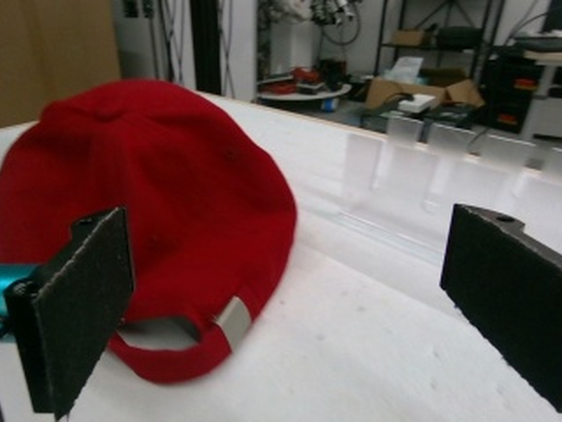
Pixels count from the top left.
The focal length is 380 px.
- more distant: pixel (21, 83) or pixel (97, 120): pixel (21, 83)
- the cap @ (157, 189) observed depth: 195 millimeters
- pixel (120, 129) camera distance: 186 millimeters
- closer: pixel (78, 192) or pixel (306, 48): pixel (78, 192)
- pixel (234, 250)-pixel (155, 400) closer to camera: pixel (155, 400)
